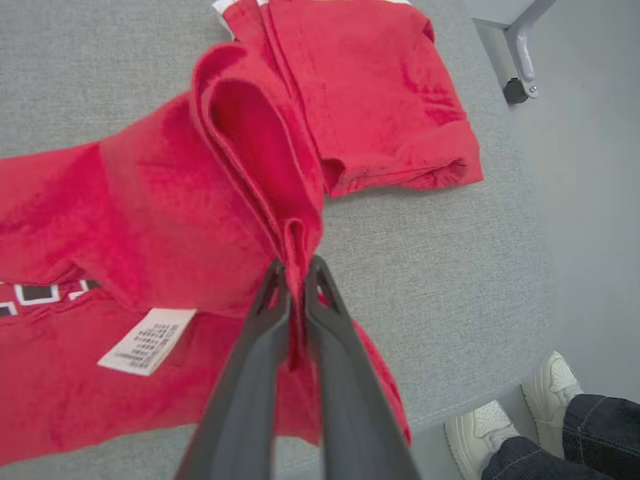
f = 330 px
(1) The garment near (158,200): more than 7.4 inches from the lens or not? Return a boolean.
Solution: false
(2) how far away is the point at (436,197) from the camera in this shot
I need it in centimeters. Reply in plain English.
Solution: The camera sees the point at (436,197) at a depth of 26.7 centimeters.
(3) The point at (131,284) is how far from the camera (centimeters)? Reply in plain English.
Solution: Relative to the camera, the point at (131,284) sits at a depth of 15.6 centimeters.
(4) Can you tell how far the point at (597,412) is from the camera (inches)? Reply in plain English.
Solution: Along the camera's viewing axis, the point at (597,412) is 21.6 inches out.
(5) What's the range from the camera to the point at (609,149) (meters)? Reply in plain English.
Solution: The distance between the lens and the point at (609,149) is 1.067 meters.
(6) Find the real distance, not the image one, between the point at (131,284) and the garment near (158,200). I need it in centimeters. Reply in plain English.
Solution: The real-world distance between the point at (131,284) and the garment near (158,200) is approximately 6.2 centimeters.
